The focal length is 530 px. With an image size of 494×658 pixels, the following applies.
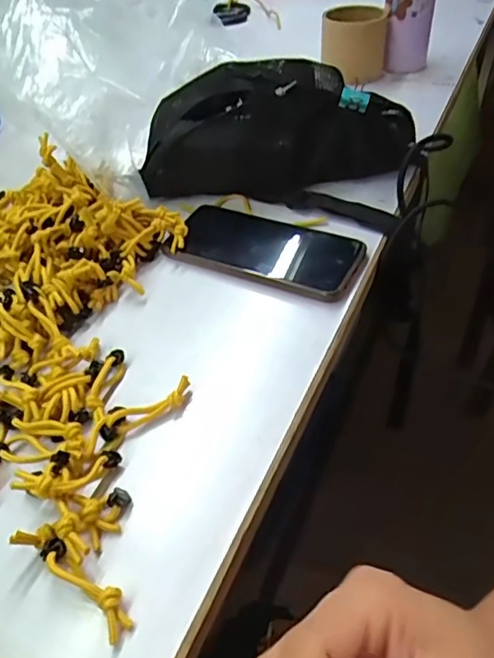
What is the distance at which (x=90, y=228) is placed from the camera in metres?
0.419

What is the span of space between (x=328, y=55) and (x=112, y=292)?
1.734 ft

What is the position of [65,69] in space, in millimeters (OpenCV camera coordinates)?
(-161, -231, 471)

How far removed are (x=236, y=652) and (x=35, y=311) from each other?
30.8 centimetres

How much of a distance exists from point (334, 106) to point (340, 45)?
296 millimetres

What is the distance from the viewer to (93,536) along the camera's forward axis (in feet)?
0.937

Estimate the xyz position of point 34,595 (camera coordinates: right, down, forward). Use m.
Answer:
(-0.105, 0.132, 0.270)

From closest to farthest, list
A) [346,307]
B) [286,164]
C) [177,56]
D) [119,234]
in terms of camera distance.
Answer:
[346,307] < [119,234] < [286,164] < [177,56]

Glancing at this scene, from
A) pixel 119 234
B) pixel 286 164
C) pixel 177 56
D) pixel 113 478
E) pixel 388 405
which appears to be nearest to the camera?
pixel 113 478

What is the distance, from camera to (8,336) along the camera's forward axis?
1.236ft

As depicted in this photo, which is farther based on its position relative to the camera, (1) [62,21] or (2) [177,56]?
(2) [177,56]

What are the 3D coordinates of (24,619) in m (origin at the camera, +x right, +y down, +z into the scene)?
(-0.107, 0.140, 0.262)

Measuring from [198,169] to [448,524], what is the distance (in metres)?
1.152

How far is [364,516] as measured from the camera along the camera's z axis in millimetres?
1310

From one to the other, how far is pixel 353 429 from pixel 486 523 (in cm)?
42.0

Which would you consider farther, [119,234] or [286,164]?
[286,164]

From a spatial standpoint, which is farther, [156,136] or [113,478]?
[156,136]

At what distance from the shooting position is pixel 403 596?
197 millimetres

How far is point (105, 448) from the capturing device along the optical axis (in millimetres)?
322

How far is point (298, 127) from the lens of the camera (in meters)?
0.483

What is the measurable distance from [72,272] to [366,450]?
1019 millimetres

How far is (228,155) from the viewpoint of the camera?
0.511m

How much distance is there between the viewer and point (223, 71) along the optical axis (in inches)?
19.68
